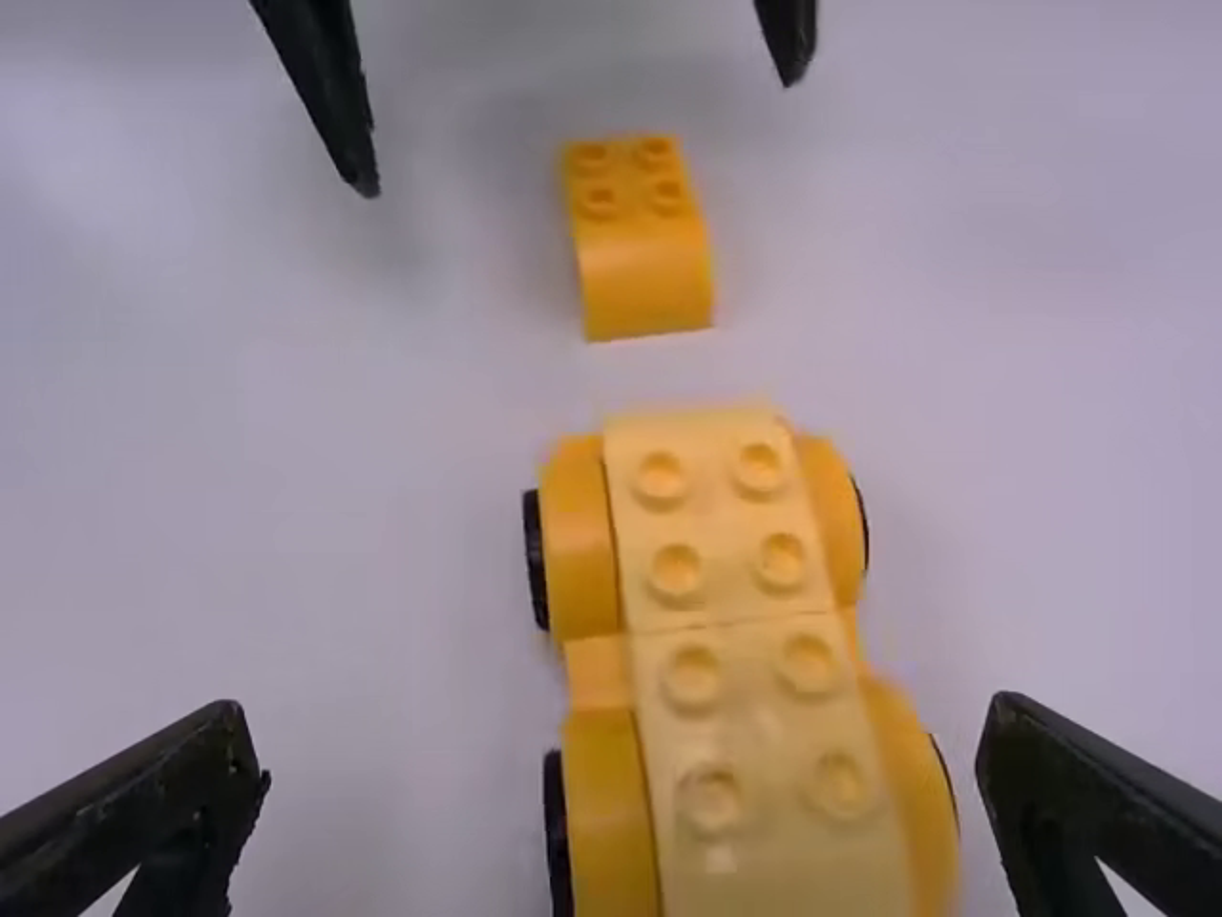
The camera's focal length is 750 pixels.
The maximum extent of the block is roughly 5.2 centimeters.
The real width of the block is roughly 3.2 centimeters.
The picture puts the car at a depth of 10.8 centimeters.
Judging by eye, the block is 17.5 centimeters from the camera.
